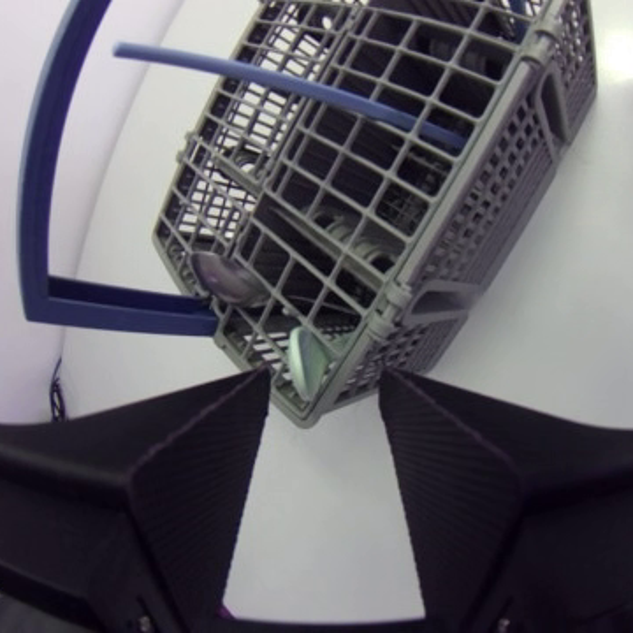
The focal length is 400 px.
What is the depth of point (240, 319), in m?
0.17
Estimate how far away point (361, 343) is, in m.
0.14
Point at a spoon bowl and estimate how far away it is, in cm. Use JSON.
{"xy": [306, 356], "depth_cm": 14.2}
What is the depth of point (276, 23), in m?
0.16
